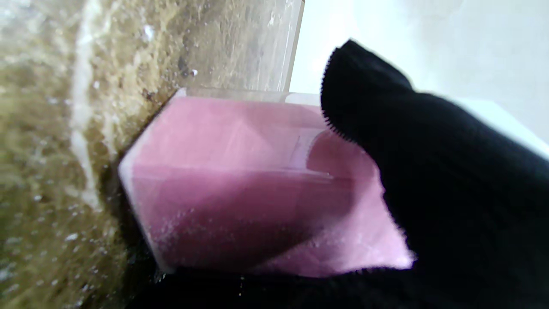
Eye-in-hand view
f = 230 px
Query: At what distance from the camera does pixel x=275, y=205 appear? In m, please.
Result: 0.074
Query: How far is pixel x=321, y=219 from where the picture was taken? In m, please.
Result: 0.076
Query: distance camera pixel x=104, y=46
In m, please.
Result: 0.068
Query: i need the depth for pixel x=304, y=205
In m, please.
Result: 0.073
Query: Looking at this photo, what's the depth of the pink bottle at x=240, y=184? In m, please.
Result: 0.072
Query: Between pixel x=321, y=219 and the pink bottle at x=240, y=184, how far is it? In m, please.
Result: 0.029
Query: need distance pixel x=275, y=205 to pixel x=334, y=199
In m, please.
Result: 0.018
Query: What's the depth to pixel x=334, y=199? In m, please.
Result: 0.071
